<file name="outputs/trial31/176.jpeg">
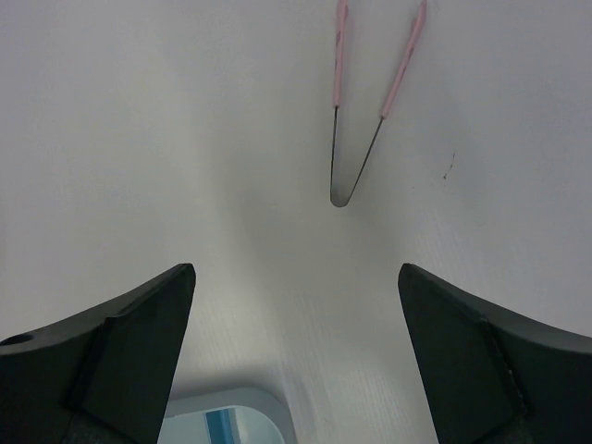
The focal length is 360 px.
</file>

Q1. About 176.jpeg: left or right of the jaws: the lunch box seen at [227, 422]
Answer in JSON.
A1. {"answer": "left"}

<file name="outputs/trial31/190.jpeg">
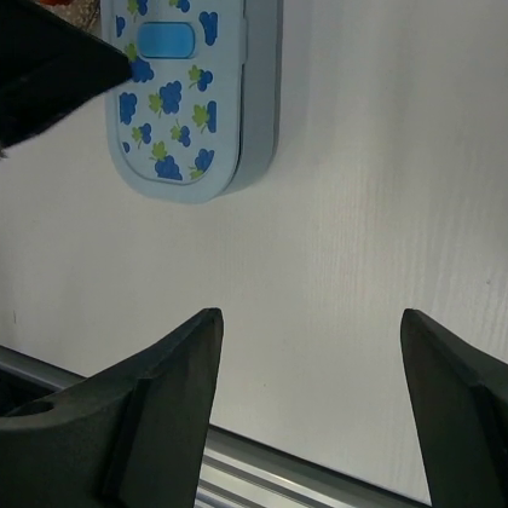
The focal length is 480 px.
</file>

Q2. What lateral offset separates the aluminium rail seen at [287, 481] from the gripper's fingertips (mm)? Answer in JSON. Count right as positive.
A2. {"right_mm": -21}

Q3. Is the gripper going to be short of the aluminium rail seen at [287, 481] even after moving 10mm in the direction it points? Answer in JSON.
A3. {"answer": true}

